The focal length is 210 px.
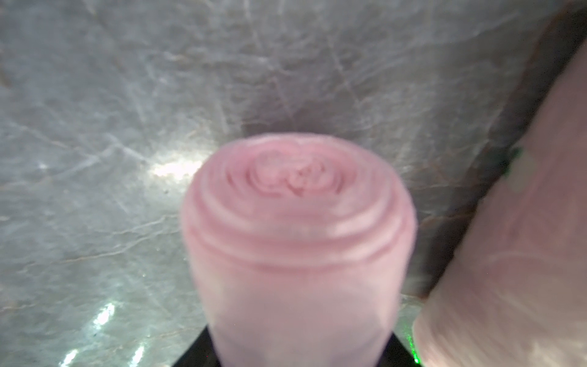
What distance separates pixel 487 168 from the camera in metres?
0.072

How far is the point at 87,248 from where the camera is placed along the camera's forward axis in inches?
3.13

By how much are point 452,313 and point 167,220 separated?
11.4 centimetres

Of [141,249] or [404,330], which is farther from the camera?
[404,330]

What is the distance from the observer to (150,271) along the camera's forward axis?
8.8cm

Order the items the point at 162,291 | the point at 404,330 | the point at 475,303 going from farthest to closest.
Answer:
the point at 404,330
the point at 162,291
the point at 475,303

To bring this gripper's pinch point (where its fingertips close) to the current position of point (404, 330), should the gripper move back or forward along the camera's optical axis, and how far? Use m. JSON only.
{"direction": "forward", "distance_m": 0.030}

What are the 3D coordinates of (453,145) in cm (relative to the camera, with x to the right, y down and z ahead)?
(5.2, -1.0, 6.7)

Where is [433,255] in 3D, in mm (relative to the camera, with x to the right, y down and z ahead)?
(63, 32, 93)

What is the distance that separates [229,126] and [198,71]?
0.048 ft

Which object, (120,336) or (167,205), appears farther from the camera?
(120,336)

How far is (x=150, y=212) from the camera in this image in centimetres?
7.3

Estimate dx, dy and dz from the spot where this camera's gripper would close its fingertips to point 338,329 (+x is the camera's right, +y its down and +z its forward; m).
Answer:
(0.013, -0.006, -0.030)

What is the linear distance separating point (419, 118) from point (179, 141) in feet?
0.237

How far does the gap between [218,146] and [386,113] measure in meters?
0.051

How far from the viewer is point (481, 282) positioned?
6.9 cm

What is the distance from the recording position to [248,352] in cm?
6.4

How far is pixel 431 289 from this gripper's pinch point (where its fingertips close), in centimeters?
7.1

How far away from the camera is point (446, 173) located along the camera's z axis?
0.072 metres

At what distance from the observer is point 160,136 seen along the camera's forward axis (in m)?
0.060

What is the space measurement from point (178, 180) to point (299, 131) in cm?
4.2

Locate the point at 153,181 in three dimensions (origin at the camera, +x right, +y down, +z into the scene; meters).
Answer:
(-0.046, 0.001, 0.067)

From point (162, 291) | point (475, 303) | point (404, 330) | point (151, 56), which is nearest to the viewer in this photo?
point (151, 56)

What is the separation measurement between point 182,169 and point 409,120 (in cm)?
7.2

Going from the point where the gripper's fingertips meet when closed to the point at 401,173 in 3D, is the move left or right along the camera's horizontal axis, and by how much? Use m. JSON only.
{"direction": "right", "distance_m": 0.036}

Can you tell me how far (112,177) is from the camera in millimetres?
66
